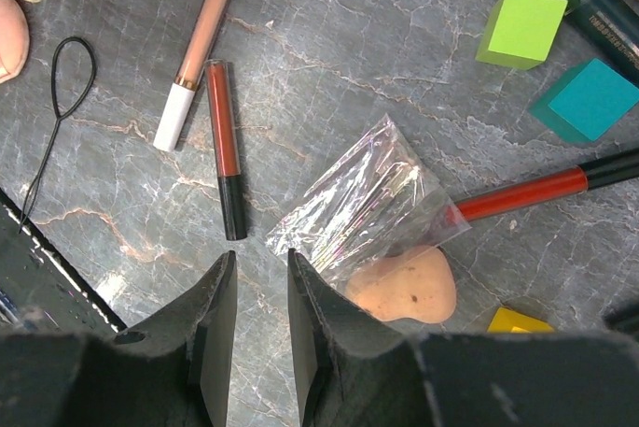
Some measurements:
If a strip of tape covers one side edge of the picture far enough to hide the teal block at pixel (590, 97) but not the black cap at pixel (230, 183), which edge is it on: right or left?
Right.
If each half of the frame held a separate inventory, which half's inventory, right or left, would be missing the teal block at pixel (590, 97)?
Left.
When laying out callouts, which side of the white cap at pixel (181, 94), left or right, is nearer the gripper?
Right.
